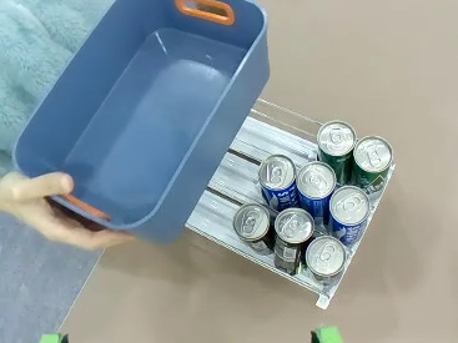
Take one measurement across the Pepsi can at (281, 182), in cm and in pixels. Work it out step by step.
True span ≈ 4.6 cm
Edge pixels: (260, 184), (295, 181)
Span in the image = √((295 - 260)² + (184 - 181)²) = 35 px
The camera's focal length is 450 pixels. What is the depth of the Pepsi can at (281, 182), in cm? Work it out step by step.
Depth = focal length · true span / span in the image = 450 · 4.6 / 35 = 59.1 cm
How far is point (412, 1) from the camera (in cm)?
75.0
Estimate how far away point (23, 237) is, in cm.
191.2
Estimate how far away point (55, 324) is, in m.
1.737
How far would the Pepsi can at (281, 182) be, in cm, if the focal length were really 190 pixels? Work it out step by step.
Depth = focal length · true span / span in the image = 190 · 4.6 / 35 = 25.0 cm
